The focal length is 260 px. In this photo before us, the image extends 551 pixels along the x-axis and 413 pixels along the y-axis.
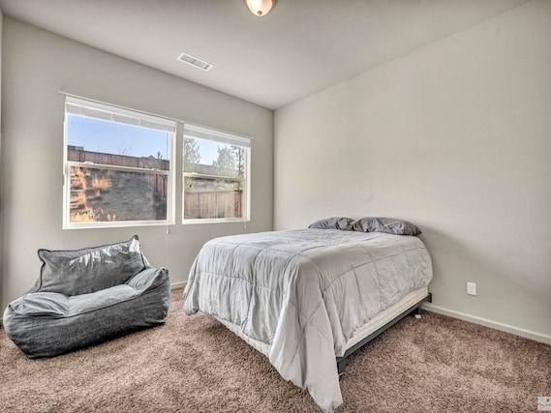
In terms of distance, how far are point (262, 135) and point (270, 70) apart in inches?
49.9

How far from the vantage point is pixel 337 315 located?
1429 millimetres

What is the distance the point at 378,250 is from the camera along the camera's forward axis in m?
1.93

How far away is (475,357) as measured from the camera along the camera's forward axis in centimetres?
177

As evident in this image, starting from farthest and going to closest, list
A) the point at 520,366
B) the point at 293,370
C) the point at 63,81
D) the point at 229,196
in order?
the point at 229,196
the point at 63,81
the point at 520,366
the point at 293,370

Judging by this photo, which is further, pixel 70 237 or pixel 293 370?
pixel 70 237

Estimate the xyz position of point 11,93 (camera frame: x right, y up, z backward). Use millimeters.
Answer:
(-2373, 1020, -2442)

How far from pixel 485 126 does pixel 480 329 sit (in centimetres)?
180

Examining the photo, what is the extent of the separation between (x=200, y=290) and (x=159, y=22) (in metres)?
2.44

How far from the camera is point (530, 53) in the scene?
6.64ft

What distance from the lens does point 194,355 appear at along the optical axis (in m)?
1.87

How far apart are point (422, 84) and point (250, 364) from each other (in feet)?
10.0

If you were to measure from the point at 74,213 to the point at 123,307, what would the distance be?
4.37 ft

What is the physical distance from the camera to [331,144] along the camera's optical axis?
11.7 ft

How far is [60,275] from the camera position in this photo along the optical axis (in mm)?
2268

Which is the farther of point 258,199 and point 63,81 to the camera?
point 258,199

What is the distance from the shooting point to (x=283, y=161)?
433 cm

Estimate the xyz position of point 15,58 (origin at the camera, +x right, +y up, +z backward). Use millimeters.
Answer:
(-2355, 1348, -2467)

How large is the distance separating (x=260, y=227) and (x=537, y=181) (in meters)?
3.37

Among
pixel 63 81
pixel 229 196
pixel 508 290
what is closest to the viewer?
pixel 508 290

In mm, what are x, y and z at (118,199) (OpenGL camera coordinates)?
(-1793, 77, -3059)

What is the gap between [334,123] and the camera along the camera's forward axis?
11.6 ft

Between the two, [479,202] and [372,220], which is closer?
[479,202]
